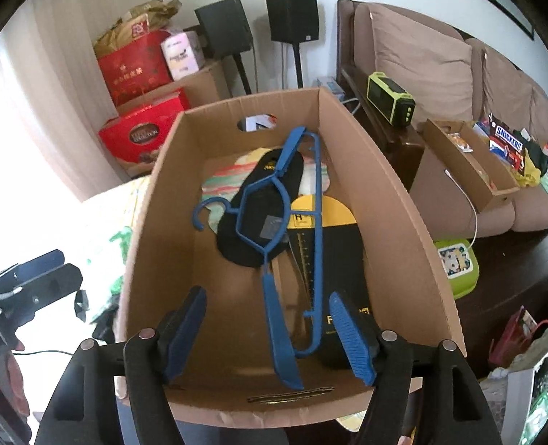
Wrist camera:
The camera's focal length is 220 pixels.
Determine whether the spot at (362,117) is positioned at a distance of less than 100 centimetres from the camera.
yep
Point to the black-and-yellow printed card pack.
(332,223)
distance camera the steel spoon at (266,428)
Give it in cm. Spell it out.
not in this picture
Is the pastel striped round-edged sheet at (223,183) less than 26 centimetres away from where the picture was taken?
nope
